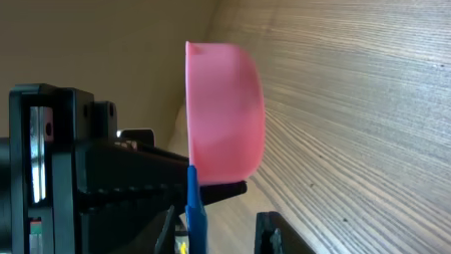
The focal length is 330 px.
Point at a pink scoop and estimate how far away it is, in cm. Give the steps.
Location: (224, 97)
Edges: (224, 43), (227, 182)
Apparent size = sqrt((227 - 224)^2 + (182 - 43)^2) = 139 px
Actual size ≈ 6.3 cm
Distance = focal length * actual size / apparent size = 330 * 6.3 / 139 = 15.0 cm
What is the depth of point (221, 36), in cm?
73.2
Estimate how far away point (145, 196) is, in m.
0.143
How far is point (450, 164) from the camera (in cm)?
28.5
